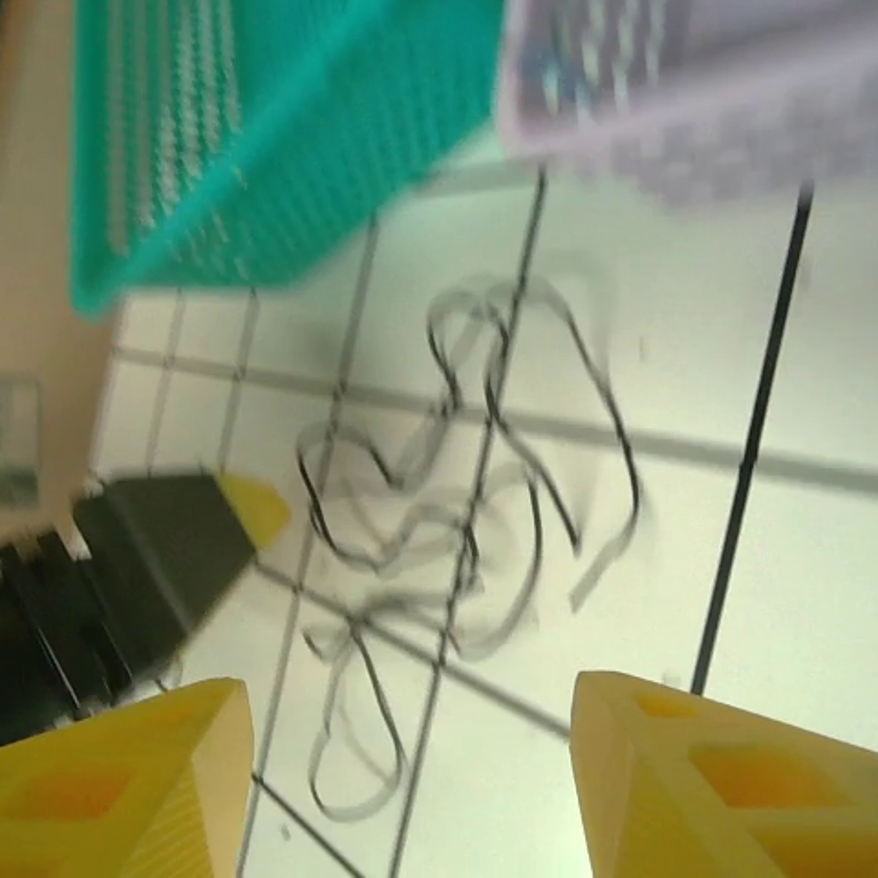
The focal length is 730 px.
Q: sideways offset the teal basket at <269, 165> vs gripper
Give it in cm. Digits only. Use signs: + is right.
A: -4.9
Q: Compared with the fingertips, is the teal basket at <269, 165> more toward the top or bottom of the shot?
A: top
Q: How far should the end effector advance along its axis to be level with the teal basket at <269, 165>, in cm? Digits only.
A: 21.4
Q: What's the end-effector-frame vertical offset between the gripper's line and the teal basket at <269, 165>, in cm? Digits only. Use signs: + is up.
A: 4.7
